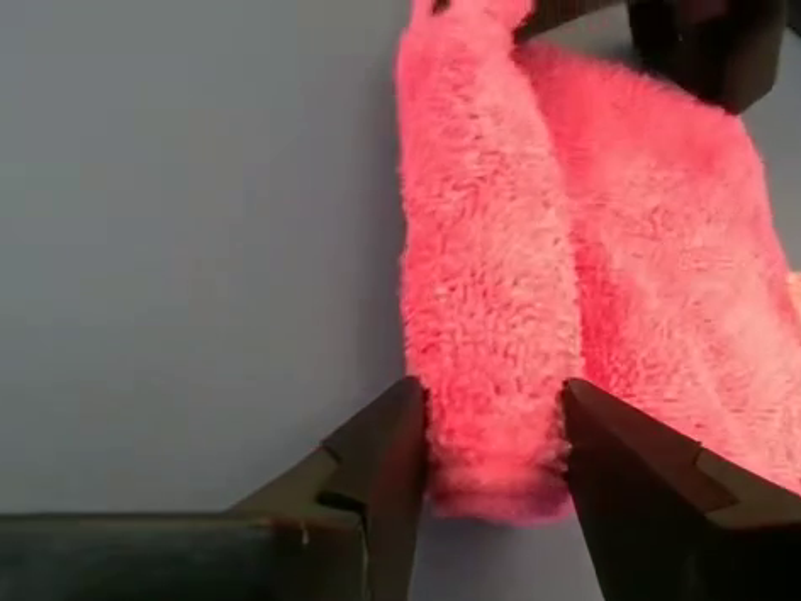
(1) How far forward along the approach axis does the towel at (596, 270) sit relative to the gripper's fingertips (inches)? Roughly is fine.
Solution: 2 inches
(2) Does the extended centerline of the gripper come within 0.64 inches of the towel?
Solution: no
